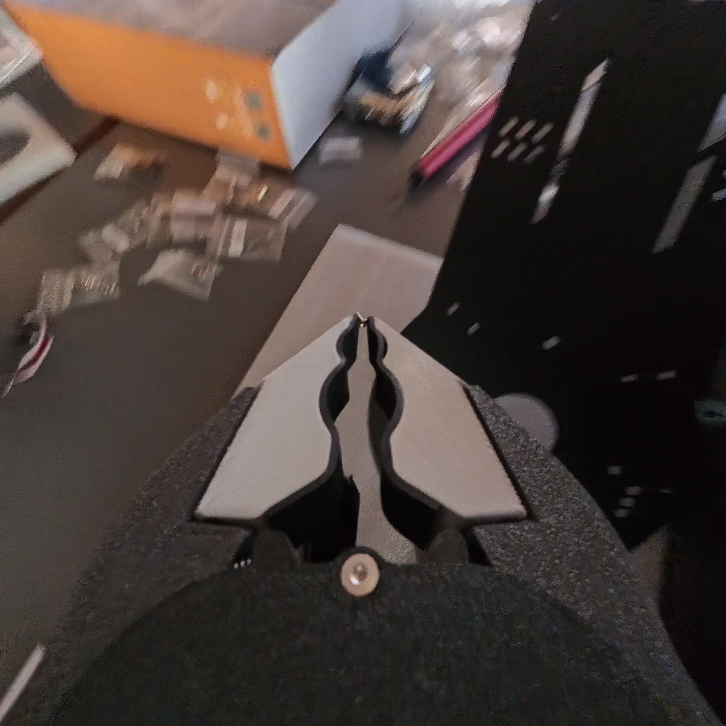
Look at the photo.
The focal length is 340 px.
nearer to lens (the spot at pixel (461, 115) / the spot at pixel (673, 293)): spot at pixel (673, 293)
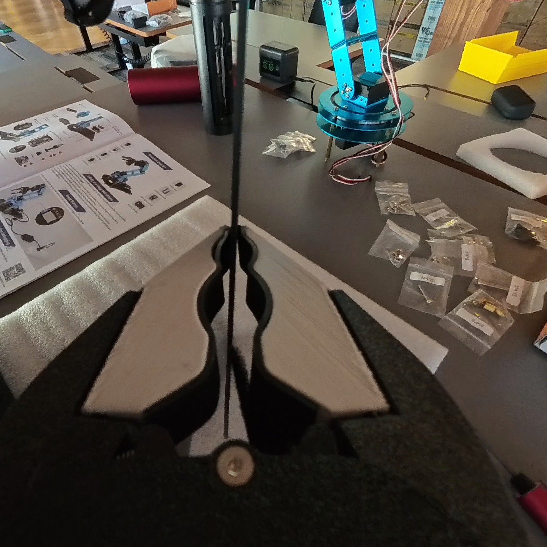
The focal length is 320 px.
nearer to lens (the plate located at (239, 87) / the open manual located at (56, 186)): plate
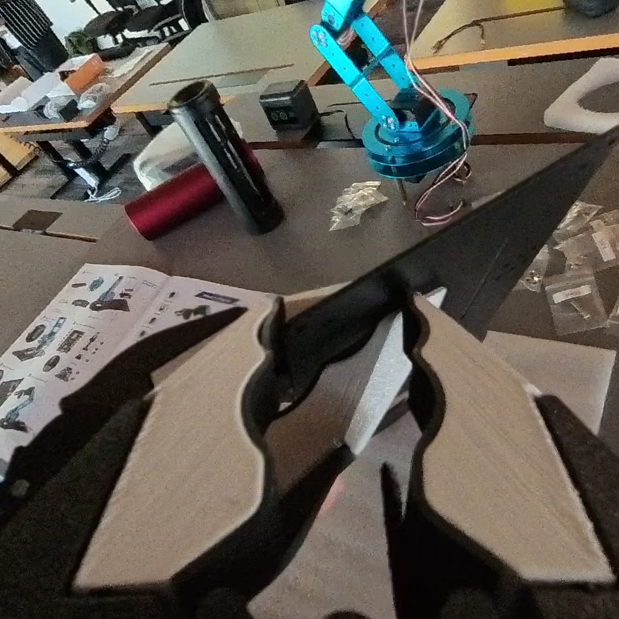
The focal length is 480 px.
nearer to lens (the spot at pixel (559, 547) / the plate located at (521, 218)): spot at pixel (559, 547)
